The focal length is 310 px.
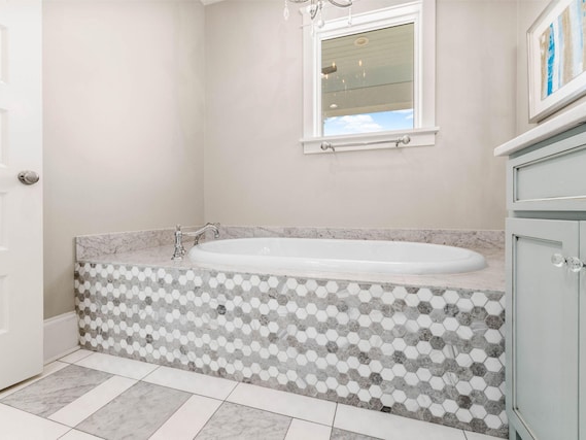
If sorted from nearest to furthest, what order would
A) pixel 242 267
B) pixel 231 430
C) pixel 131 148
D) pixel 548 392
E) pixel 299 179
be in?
pixel 548 392, pixel 231 430, pixel 242 267, pixel 131 148, pixel 299 179

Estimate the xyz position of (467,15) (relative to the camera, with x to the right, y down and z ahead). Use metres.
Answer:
(1.13, -1.33, 2.03)

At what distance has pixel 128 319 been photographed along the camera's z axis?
4.92 ft

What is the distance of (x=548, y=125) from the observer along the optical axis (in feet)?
2.24

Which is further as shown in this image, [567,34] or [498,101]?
[498,101]

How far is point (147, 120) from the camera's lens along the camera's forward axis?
2091mm

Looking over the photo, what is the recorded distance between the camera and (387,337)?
110 cm

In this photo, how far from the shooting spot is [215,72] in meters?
2.62

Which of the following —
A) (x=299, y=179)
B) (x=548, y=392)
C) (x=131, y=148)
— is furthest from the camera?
(x=299, y=179)

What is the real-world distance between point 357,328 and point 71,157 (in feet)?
5.50

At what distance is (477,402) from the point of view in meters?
1.03

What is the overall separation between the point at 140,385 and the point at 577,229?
60.1 inches

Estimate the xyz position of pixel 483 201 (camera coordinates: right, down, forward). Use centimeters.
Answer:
(124, -12, 203)

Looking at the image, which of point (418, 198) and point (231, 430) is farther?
point (418, 198)

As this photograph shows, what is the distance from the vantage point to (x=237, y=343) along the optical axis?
4.29ft

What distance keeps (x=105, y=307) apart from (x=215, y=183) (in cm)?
136

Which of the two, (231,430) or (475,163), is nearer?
(231,430)

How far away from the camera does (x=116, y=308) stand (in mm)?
1520

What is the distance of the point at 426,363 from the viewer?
1067mm

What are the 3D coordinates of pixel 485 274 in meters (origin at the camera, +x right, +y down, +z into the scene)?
(0.74, 0.21, 1.19)

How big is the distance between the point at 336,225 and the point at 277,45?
1.49 metres

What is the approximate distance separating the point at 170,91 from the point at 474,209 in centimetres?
230

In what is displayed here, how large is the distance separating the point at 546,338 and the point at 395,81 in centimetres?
199
